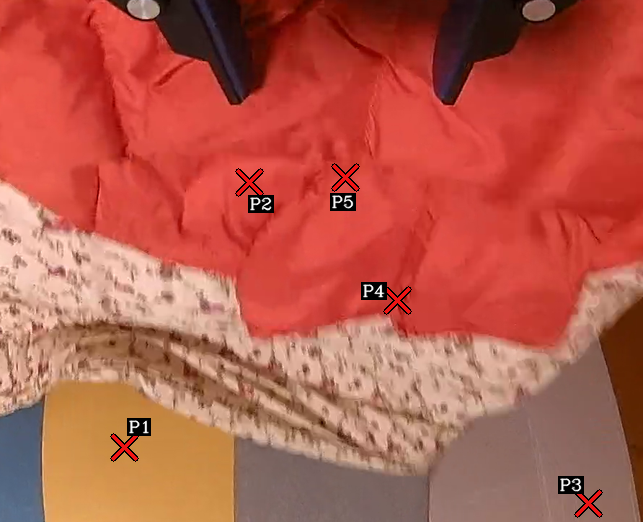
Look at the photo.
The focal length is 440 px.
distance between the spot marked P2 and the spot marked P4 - 4.0 inches
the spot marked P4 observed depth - 9.4 inches
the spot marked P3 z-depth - 45.6 inches
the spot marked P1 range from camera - 29.1 inches
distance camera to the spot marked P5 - 7.7 inches
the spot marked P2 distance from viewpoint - 8.0 inches
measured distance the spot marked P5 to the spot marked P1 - 30.6 inches
